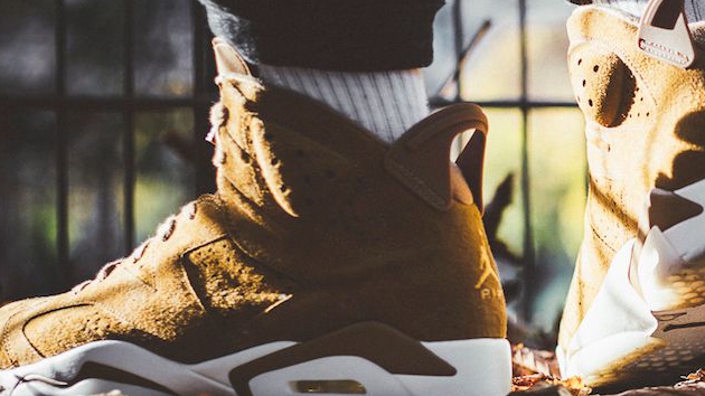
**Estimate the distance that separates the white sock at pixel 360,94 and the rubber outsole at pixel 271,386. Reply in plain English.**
About 17.1cm.

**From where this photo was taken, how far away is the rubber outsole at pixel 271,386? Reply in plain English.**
Roughly 81.7cm from the viewpoint.

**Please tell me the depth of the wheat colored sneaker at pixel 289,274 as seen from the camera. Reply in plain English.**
Close to 82.2cm.

